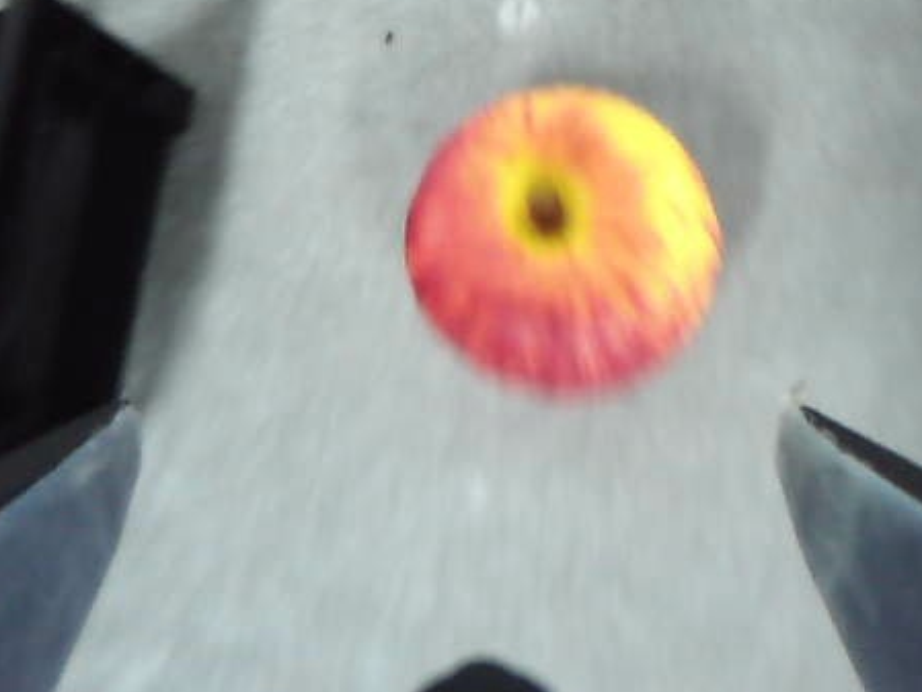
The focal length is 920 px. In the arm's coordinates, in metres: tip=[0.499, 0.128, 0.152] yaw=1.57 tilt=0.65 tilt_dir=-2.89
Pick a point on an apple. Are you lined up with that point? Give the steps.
Apple: at (561, 239)
Going straight down, the gripper lands at: (550, 454)
Error right in the image ~ 0.009 m
Error up in the image ~ 0.044 m
Image right, in the arm's axes = (cos(yaw), sin(yaw)) = (cos(1.57), sin(1.57)) = (0.001, 1.000)
Image up, in the arm's axes = (-sin(yaw), cos(yaw)) = (-1.000, 0.001)
Move = error right * image right + error up * image up = 0.009 * (0.001, 1.000) + 0.044 * (-1.000, 0.001) = (-0.044, 0.009) m
Target = tip + move = (0.499, 0.128) + (-0.044, 0.009) = (0.455, 0.137) m
Length of the move = sqrt((-0.044)**2 + 0.009**2) = 0.045 m
Lined up (within 0.02 m)? 0.045 >= 0.02, so no
